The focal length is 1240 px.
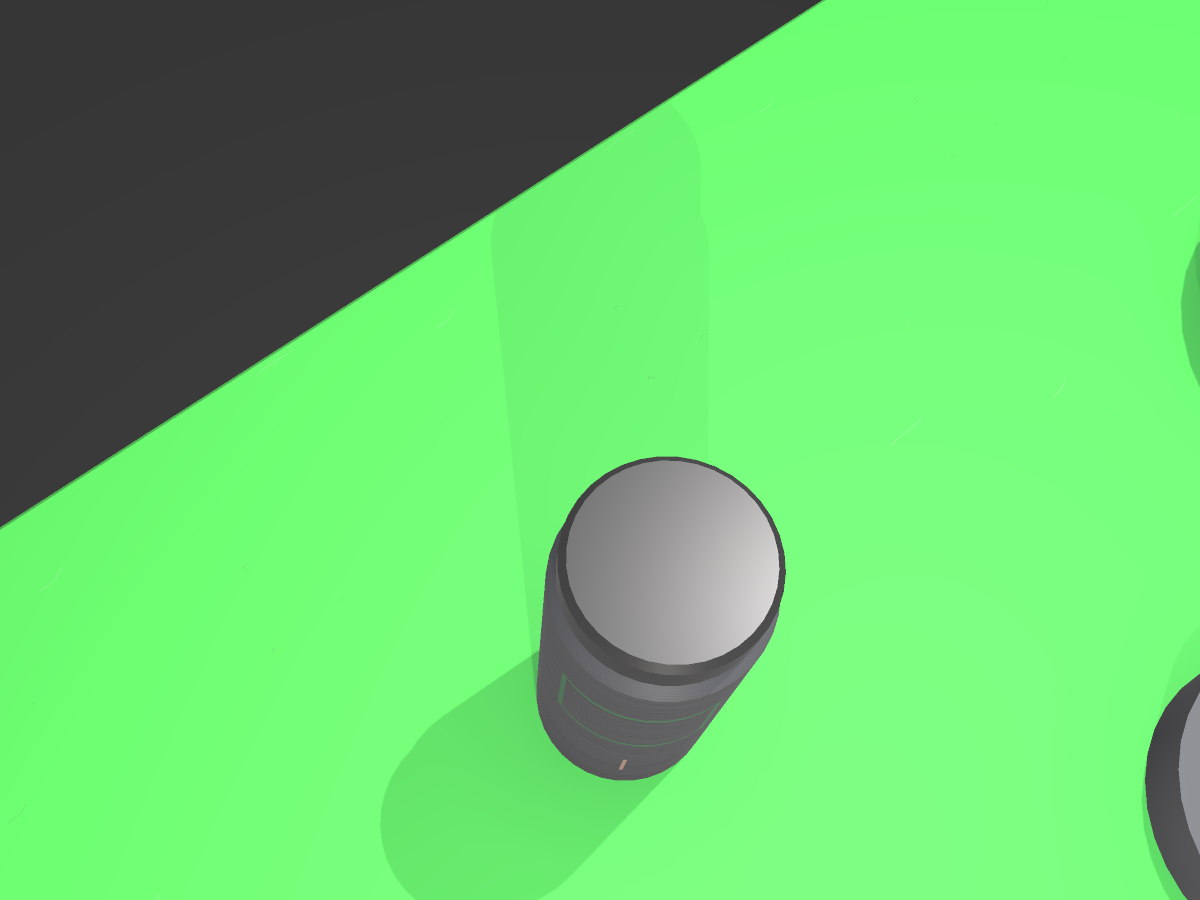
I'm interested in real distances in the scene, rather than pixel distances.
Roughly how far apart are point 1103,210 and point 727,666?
338 mm

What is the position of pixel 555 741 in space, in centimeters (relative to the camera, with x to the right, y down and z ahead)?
(-1.5, 9.7, 41.3)

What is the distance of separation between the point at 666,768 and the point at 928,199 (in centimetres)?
26.7

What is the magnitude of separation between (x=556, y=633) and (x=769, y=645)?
156mm

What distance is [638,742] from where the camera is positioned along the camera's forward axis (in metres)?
0.353

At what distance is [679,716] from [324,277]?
131.5 cm

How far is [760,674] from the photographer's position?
17.38 inches

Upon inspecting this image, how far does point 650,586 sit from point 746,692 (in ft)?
0.522

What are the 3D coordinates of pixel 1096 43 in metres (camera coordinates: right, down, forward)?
(0.227, -0.186, 0.569)

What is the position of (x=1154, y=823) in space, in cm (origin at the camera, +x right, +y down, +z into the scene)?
(19.0, 12.8, 42.7)

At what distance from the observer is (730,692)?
32.7 cm

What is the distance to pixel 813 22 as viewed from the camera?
56.3cm

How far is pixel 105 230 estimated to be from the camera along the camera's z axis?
61.41 inches

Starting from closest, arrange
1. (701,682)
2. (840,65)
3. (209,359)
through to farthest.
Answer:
(701,682) → (840,65) → (209,359)

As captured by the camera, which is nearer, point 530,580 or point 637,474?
point 637,474

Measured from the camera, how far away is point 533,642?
0.441m

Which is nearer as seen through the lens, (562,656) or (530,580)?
(562,656)

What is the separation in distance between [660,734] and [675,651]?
6.3 cm

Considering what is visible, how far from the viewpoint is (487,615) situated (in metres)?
0.443

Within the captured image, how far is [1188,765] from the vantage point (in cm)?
41.4

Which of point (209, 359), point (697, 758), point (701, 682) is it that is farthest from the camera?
point (209, 359)

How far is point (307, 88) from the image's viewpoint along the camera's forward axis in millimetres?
1667

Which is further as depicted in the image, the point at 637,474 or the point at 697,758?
the point at 697,758
